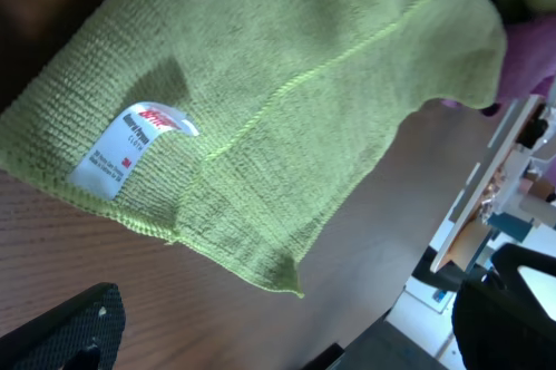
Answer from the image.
Query: Is the white tag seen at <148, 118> positioned to the left or right of the gripper in this frame?
[A] right
[B] left
Result: [B]
Query: After a 10 cm push forward along its pointing axis, is the end effector still shy of the cloth seen at <296, 56>?
[A] No
[B] Yes
Result: [A]
Query: After a 1.4 cm push forward along its pointing axis, is the end effector still shy of the white tag?
[A] Yes
[B] No
Result: [A]
Query: Give the lateral move that would center the gripper on the cloth seen at <296, 56>. [cm]
Result: 0.7 cm right
Query: In this camera frame, is the white tag above or below where the gripper is pointing, i.e. should it move up or down?
[A] down
[B] up
Result: [B]
Query: How much higher or lower than the tool line is the cloth seen at <296, 56>, as seen by the wrist camera?
[A] 4.9 cm down
[B] 4.9 cm up
Result: [B]
